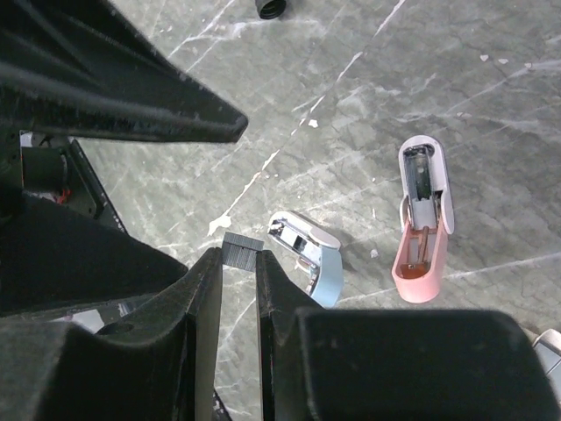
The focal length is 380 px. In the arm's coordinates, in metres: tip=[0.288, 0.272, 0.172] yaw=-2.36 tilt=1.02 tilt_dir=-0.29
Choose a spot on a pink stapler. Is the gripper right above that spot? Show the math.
Pink stapler: pixel (428, 223)
Spot straight below the gripper: (383, 230)
Gap right in the picture: about 0.035 m
Gap up in the picture: about 0.009 m
Picture right, in the arm's axes = (cos(yaw), sin(yaw)) = (cos(-2.36), sin(-2.36)) = (-0.710, -0.704)
Picture up, in the arm's axes = (-sin(yaw), cos(yaw)) = (0.704, -0.710)
Move = gap right * picture right + gap up * picture up = 0.035 * (-0.710, -0.704) + 0.009 * (0.704, -0.710) = (-0.019, -0.031) m
Target = tip + move = (0.288, 0.272) + (-0.019, -0.031) = (0.269, 0.241) m
Length of the move = sqrt((-0.019)^2 + (-0.031)^2) = 0.036 m
Lined up (within 0.02 m)? 0.036 >= 0.02, so no
